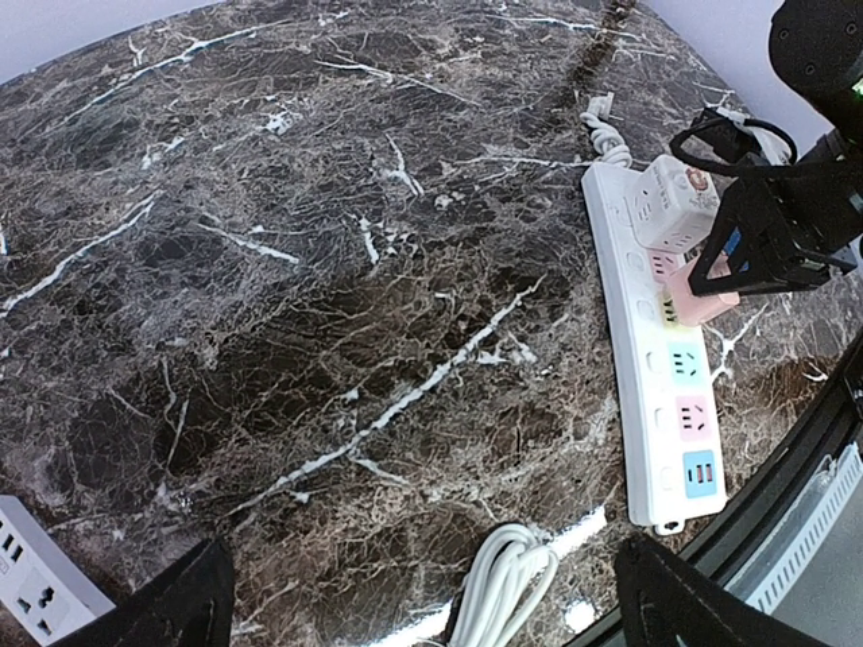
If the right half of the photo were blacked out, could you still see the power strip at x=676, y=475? no
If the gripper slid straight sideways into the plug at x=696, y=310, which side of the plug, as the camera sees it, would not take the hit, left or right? right
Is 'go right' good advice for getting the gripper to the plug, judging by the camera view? yes
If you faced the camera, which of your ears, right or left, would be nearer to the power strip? left
